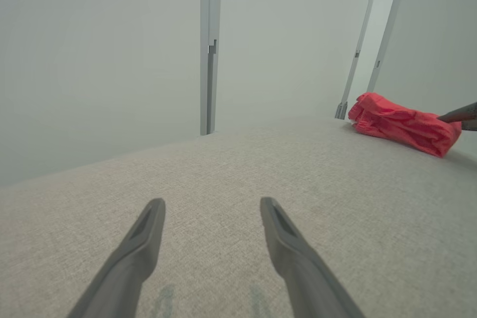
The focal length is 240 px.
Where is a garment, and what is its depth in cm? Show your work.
Position in the image: (403, 123)
Edges: (352, 107), (454, 143)
Size in the image = √((454 - 352)² + (143 - 107)²) = 108 px
True size ≈ 14.9 cm
Depth = focal length × true size / size in the image = 240 × 14.9 / 108 = 33.1 cm
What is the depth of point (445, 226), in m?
0.186
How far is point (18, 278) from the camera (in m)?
0.130
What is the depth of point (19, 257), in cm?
14.4
